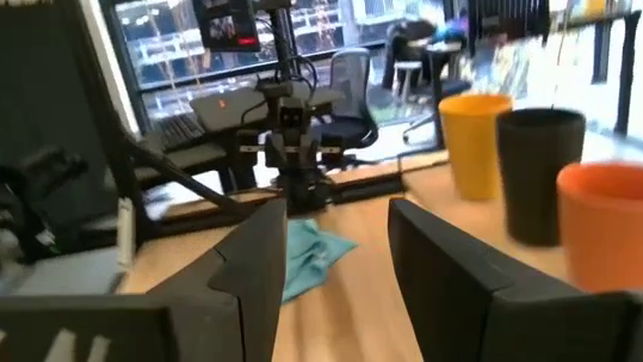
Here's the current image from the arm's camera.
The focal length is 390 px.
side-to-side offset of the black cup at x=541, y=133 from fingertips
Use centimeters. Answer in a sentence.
The side offset from the fingertips to the black cup at x=541, y=133 works out to 20.0 cm right.

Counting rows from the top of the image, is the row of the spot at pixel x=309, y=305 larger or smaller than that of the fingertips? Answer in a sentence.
The row number is larger for the spot at pixel x=309, y=305.

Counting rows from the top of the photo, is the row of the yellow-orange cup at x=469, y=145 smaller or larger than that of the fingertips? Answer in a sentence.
The row number is smaller for the yellow-orange cup at x=469, y=145.

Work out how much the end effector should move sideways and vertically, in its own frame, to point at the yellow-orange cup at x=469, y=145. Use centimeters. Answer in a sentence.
The alignment correction needed for the yellow-orange cup at x=469, y=145 in the end effector's frame is 18.5 cm right and 10.3 cm down.

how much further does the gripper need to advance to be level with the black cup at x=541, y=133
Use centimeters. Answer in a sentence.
To be level with the black cup at x=541, y=133, the gripper must still advance 23.2 cm.

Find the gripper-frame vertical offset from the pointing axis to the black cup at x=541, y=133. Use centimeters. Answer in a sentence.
The up/down offset of the black cup at x=541, y=133 from the tool axis, in the gripper's frame, is 5.3 cm down.

